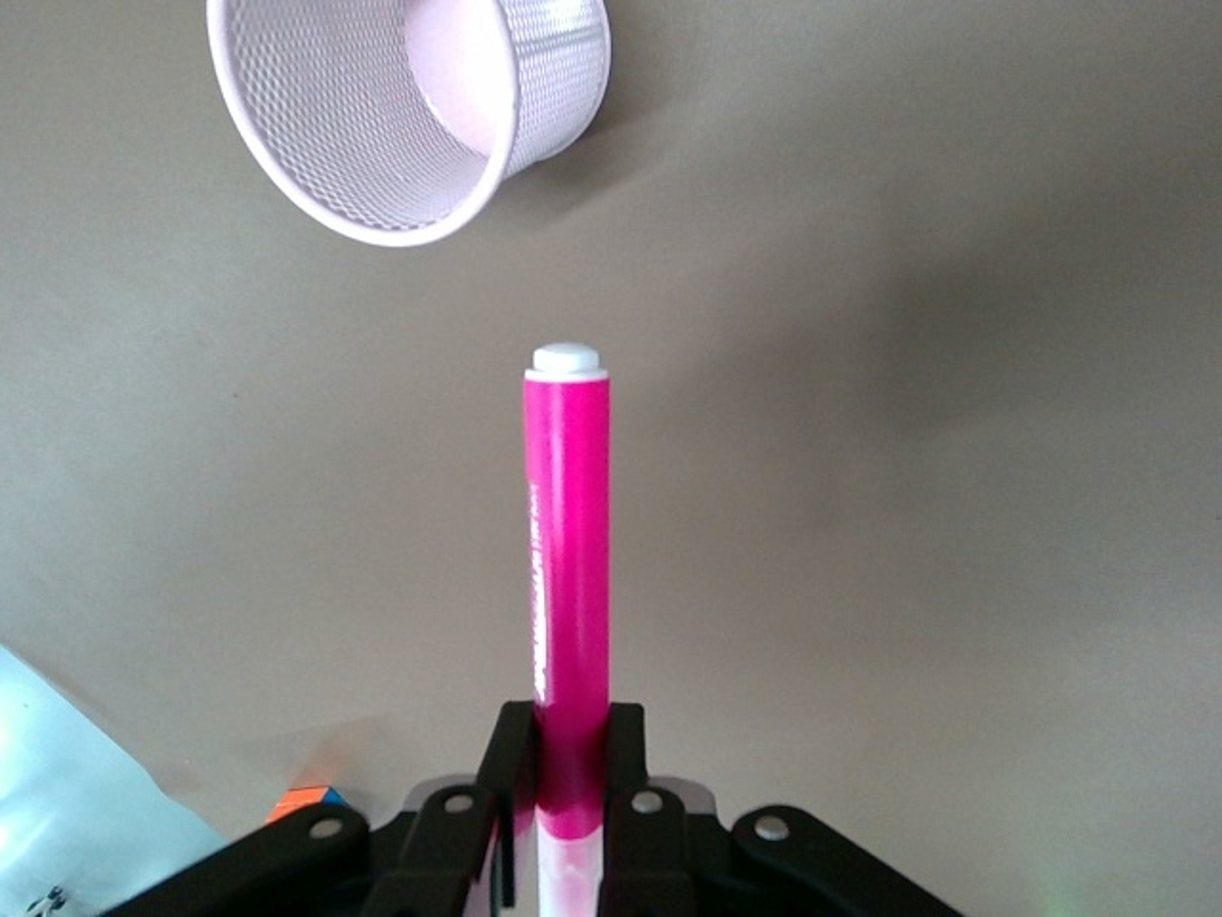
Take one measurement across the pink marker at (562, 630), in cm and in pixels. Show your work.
True size ≈ 1.4 cm
Opposite edges: (533, 630), (608, 630)
Size in the image = 608 - 533 = 75 px
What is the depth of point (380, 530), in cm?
42.1
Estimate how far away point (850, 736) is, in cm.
40.5
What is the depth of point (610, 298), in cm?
30.6
